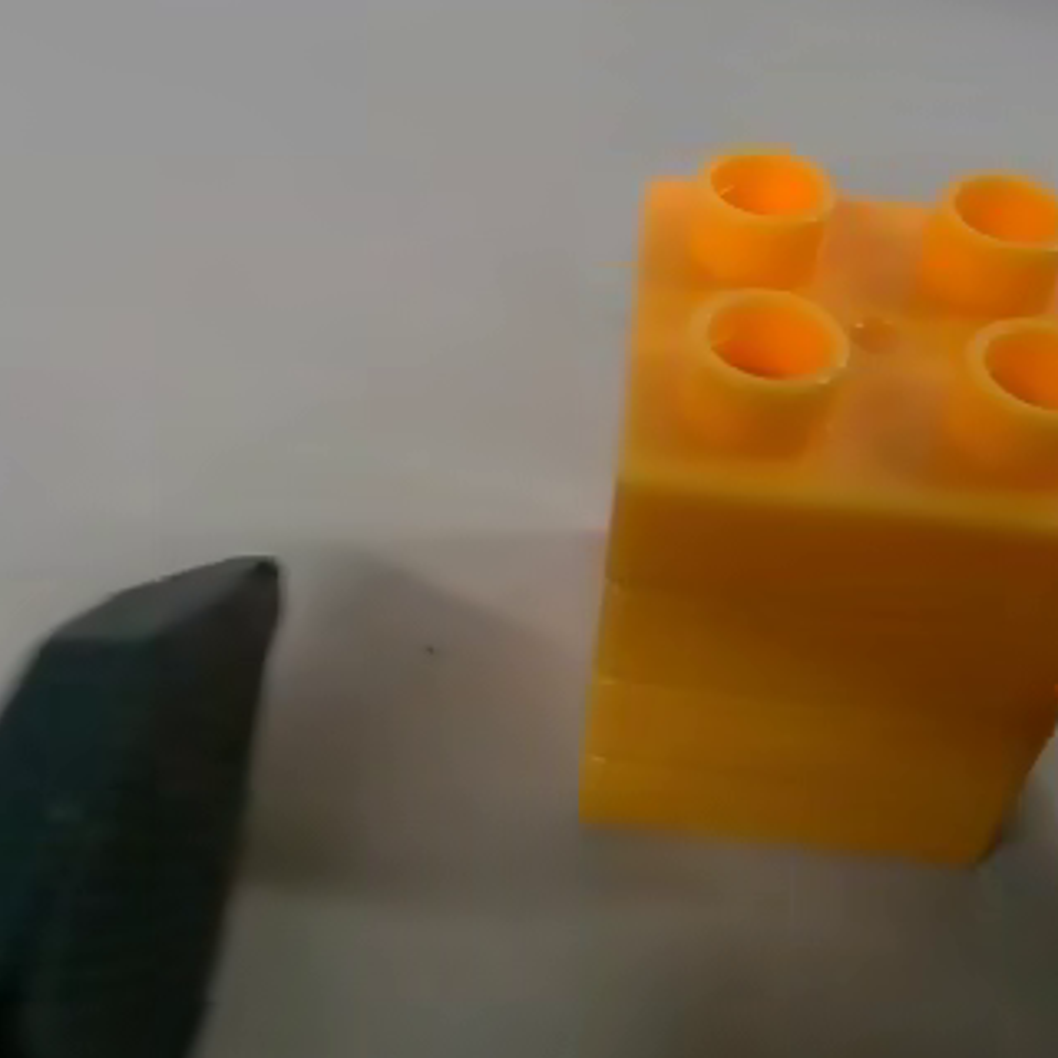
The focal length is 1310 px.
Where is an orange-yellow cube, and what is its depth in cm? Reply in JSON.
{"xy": [877, 527], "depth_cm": 7.4}
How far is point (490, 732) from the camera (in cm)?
10.3
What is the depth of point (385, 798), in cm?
9.9
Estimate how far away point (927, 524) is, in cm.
7.4
